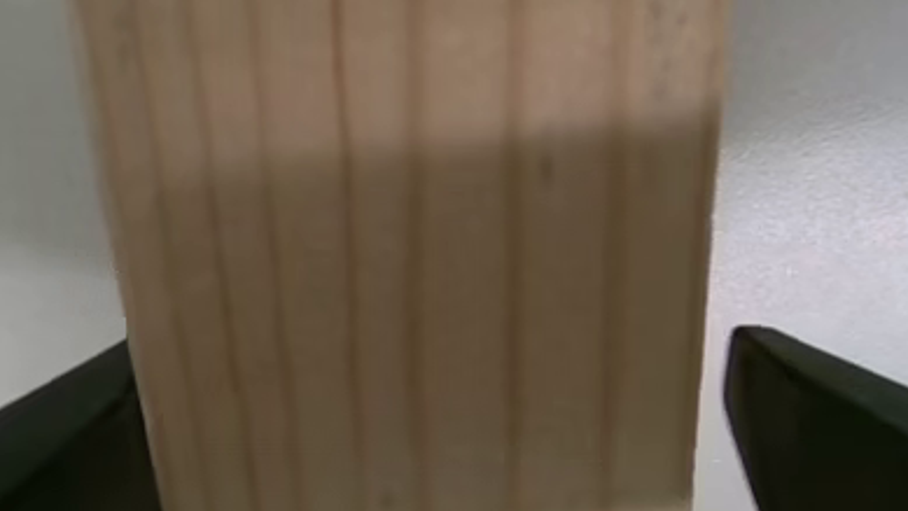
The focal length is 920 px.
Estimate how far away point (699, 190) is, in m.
0.05
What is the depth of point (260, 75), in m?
0.05
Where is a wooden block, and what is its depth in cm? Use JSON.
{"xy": [409, 82], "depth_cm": 5.0}
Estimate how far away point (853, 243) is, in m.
0.12
